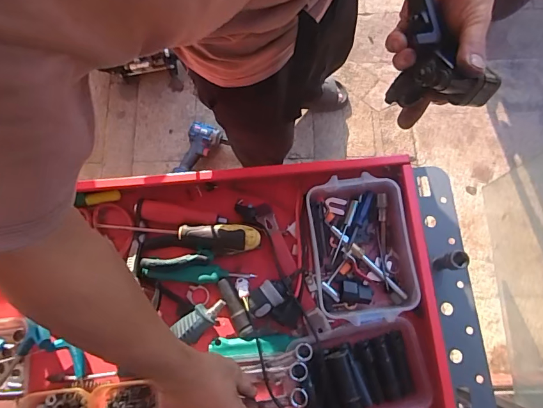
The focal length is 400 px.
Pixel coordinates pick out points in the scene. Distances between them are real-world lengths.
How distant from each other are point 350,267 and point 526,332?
0.861 metres

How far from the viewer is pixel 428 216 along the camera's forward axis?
57.4 centimetres

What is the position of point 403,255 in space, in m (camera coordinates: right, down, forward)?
(0.176, 0.068, 0.532)

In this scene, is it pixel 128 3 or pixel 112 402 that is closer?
pixel 128 3

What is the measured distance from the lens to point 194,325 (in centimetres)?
51.7

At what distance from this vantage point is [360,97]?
1314mm

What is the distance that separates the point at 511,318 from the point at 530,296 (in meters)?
0.089

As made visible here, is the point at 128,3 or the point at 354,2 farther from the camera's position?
the point at 354,2

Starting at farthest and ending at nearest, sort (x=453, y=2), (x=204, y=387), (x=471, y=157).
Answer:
(x=471, y=157), (x=204, y=387), (x=453, y=2)

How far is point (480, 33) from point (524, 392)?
1052 millimetres

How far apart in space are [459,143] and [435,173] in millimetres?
785

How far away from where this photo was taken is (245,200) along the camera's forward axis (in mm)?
571

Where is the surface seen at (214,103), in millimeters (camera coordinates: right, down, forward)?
(-84, -149, 586)

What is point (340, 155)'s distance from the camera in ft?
4.170

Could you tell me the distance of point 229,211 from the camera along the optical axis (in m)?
0.576

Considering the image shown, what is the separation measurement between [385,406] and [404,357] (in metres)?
0.063

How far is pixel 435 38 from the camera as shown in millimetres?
349

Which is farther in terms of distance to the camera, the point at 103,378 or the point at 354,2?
the point at 354,2

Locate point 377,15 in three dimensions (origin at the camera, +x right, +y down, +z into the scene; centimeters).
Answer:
(36.4, -65.0, 136.0)

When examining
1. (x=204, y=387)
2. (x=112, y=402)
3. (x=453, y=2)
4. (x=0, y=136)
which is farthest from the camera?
(x=112, y=402)

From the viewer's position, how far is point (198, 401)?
0.404 m

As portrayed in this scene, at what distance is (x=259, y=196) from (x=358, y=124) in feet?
2.683

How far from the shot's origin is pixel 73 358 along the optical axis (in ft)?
1.691
